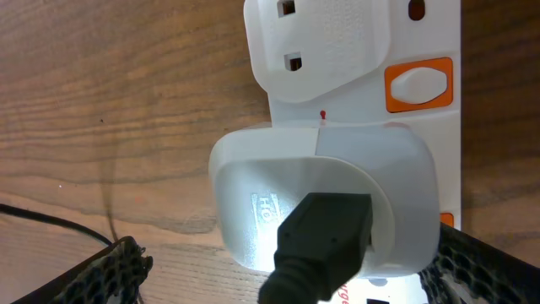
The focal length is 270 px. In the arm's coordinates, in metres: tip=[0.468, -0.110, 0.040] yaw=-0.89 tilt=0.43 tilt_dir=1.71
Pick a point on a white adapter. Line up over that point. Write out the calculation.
White adapter: at (354, 173)
Going straight down, the gripper lands at: (266, 251)
Error right in the image ~ 0.028 m
Error up in the image ~ 0.034 m
Image right, in the arm's axes = (cos(yaw), sin(yaw)) = (cos(-0.89), sin(-0.89)) = (0.629, -0.777)
Image up, in the arm's axes = (-sin(yaw), cos(yaw)) = (0.777, 0.629)
Move = error right * image right + error up * image up = 0.028 * (0.629, -0.777) + 0.034 * (0.777, 0.629) = (0.044, 0.000) m
Goal = tip + move = (0.468, -0.110) + (0.044, 0.000) = (0.512, -0.110) m
Distance to move = sqrt(0.044**2 + 0.000**2) = 0.044 m
Already lined up (within 0.02 m)? 0.044 >= 0.02, so no
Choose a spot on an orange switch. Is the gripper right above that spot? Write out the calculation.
Orange switch: at (419, 84)
Going straight down, the gripper lands at: (266, 251)
Error right in the image ~ 0.043 m
Error up in the image ~ 0.056 m
Image right, in the arm's axes = (cos(yaw), sin(yaw)) = (cos(-0.89), sin(-0.89)) = (0.629, -0.777)
Image up, in the arm's axes = (-sin(yaw), cos(yaw)) = (0.777, 0.629)
Move = error right * image right + error up * image up = 0.043 * (0.629, -0.777) + 0.056 * (0.777, 0.629) = (0.071, 0.002) m
Goal = tip + move = (0.468, -0.110) + (0.071, 0.002) = (0.539, -0.108) m
Distance to move = sqrt(0.071**2 + 0.002**2) = 0.071 m
Lined up (within 0.02 m)? 0.071 >= 0.02, so no
